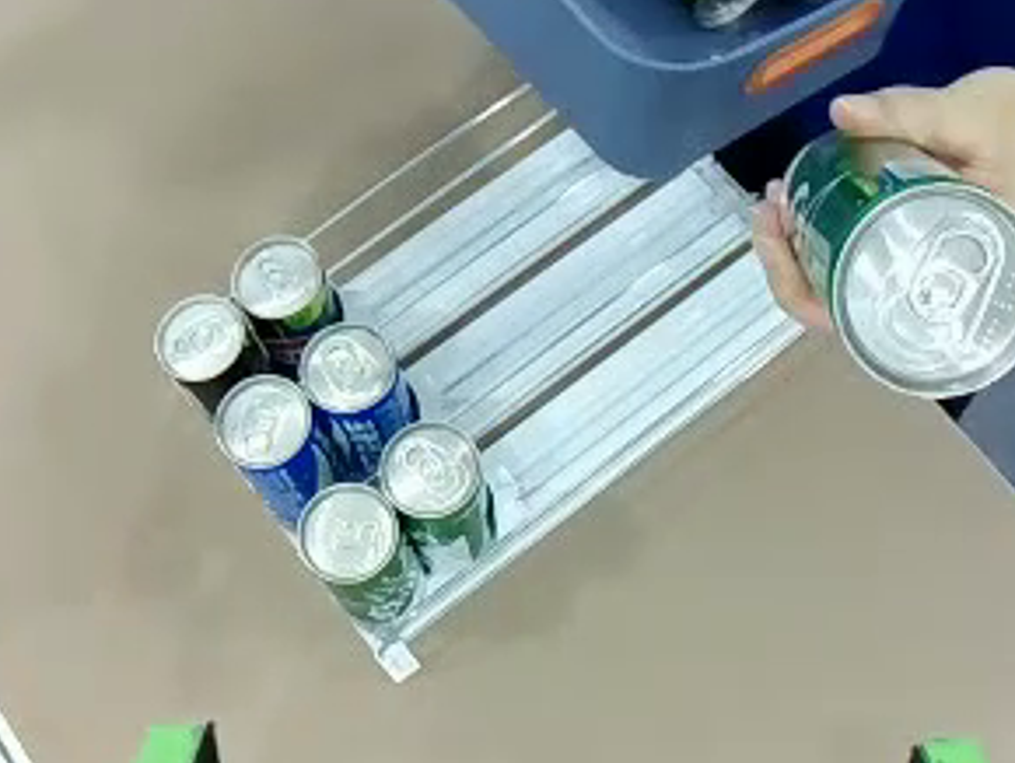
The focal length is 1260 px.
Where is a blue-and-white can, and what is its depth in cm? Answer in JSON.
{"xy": [351, 379], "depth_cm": 65.4}
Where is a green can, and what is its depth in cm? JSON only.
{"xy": [358, 554], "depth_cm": 62.4}
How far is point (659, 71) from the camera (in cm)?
51.5
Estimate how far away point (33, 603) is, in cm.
76.3
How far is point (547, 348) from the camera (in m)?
0.81
